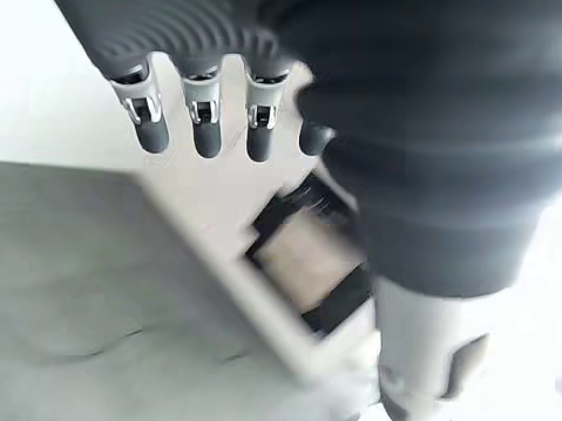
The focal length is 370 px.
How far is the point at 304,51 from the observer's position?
0.069 m

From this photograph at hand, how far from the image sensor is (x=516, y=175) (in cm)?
6.5

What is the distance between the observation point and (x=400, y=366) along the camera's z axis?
11.9 centimetres

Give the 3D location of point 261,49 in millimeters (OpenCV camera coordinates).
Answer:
(-5, -41, 95)

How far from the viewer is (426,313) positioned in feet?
0.297

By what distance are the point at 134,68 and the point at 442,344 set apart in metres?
0.114

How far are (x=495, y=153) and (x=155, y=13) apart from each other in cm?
7.1

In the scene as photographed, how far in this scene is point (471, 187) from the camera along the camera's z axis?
0.219 ft

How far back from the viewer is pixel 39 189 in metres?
1.298

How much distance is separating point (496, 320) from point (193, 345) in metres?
1.270

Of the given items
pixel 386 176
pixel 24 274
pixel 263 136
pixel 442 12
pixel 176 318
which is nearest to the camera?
pixel 442 12

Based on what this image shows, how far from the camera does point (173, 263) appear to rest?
4.845ft

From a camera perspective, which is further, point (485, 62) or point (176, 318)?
point (176, 318)

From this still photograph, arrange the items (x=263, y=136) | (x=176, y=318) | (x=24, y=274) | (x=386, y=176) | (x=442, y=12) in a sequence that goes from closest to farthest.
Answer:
(x=442, y=12) → (x=386, y=176) → (x=263, y=136) → (x=24, y=274) → (x=176, y=318)

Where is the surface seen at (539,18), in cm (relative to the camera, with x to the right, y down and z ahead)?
(3.4, -2.5, 5.1)

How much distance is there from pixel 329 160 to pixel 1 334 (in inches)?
43.21

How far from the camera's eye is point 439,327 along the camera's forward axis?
9.2 centimetres

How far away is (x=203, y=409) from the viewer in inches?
42.20

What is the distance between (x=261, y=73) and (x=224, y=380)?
1250 millimetres

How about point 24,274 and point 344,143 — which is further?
point 24,274

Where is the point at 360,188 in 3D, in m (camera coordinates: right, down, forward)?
(0.017, -0.005, 0.078)

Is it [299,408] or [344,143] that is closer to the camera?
[344,143]
